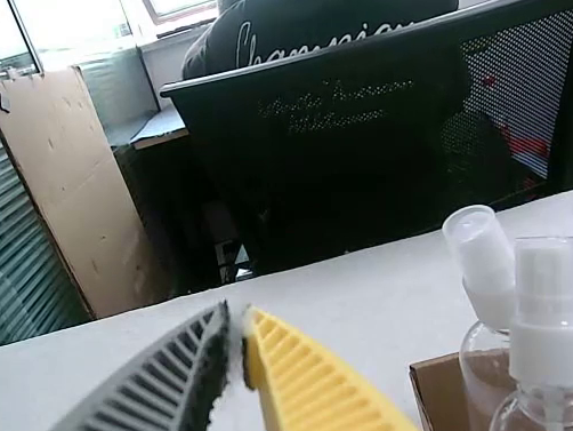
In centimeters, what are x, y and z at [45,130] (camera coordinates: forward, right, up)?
(106.9, -50.8, 17.8)

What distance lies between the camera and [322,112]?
1.820 ft

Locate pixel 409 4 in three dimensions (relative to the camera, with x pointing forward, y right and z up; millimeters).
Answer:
(772, 182, 314)

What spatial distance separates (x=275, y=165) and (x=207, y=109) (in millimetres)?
107

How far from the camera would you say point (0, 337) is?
37.96 inches

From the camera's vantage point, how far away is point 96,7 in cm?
162.8

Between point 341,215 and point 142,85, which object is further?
point 142,85

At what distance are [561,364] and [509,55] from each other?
46.2 cm

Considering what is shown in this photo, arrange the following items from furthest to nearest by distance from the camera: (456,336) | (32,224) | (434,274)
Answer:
(32,224) → (434,274) → (456,336)

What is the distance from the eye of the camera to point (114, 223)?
127.4 cm

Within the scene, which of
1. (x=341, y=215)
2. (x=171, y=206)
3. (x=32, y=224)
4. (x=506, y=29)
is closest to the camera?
(x=506, y=29)

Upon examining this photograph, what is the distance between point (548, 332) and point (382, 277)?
0.948 feet

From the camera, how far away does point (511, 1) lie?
487mm

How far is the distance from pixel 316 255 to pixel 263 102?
0.25 m

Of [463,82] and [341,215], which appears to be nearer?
[463,82]

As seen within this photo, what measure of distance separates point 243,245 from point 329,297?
0.31m

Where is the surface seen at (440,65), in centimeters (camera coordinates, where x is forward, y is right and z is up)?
(52.2, 15.4, 15.0)

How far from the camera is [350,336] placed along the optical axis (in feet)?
1.26

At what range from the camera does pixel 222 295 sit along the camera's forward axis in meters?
0.49

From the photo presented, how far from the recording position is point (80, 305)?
108.6 cm

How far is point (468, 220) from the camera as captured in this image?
0.17m

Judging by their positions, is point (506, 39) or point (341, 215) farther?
point (341, 215)

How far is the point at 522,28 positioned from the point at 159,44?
5.272ft
